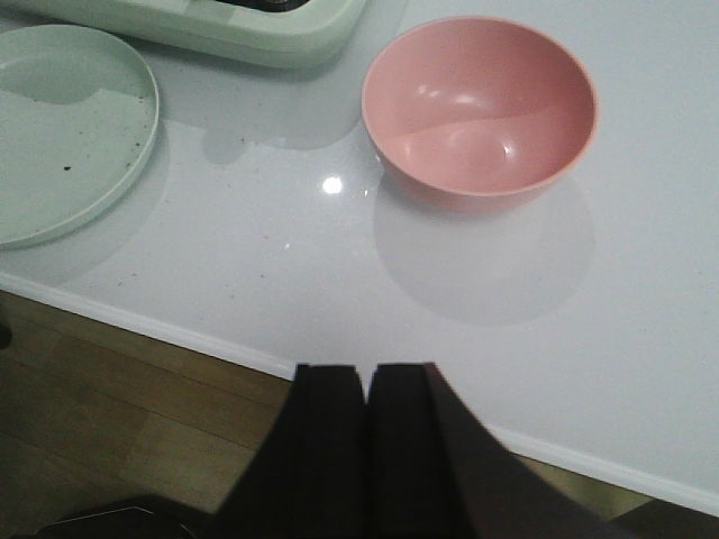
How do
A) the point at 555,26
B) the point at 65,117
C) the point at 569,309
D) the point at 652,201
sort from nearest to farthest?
1. the point at 569,309
2. the point at 652,201
3. the point at 65,117
4. the point at 555,26

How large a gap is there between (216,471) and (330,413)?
3.458 ft

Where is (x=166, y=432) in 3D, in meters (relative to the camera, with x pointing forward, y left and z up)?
(1.077, 0.366, -0.341)

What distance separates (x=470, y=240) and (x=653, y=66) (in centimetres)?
20.5

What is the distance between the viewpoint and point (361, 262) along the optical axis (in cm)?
34.0

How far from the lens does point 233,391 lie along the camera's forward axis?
1.08m

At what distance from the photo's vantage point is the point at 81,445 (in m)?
1.07

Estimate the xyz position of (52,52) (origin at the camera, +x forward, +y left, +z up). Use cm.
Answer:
(41.5, 22.6, 15.2)

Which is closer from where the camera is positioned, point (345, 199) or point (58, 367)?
point (345, 199)

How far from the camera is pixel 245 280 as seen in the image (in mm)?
336

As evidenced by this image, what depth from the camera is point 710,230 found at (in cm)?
34.3

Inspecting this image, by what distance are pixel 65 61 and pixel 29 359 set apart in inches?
37.05

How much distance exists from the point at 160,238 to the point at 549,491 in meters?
0.32

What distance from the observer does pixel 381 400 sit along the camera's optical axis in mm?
98

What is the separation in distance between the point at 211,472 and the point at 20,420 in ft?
1.32

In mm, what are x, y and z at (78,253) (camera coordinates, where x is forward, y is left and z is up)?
(346, 173, 2)

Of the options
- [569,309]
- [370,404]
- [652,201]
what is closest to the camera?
[370,404]

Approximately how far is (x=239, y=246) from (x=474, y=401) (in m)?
0.17

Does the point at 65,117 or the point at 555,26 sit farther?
the point at 555,26

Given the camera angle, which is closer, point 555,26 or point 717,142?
point 717,142

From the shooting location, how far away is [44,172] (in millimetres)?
369

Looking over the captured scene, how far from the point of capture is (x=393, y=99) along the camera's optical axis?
345 mm

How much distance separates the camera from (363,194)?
1.192ft
